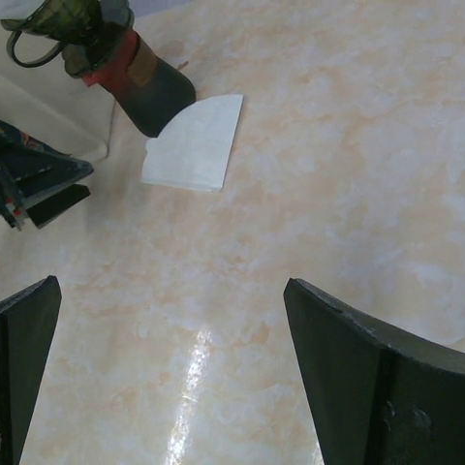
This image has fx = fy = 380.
Which way would a fan aimed from the olive-green dripper at (71, 24) at the flat folded coffee filter at (197, 144) push the air, right or left as seen by the camera?
Answer: Right.
Put a dot at the midpoint of the olive-green dripper at (71, 24) and the flat folded coffee filter at (197, 144): is the olive-green dripper at (71, 24) to the dot's left or right?
Answer: Left.
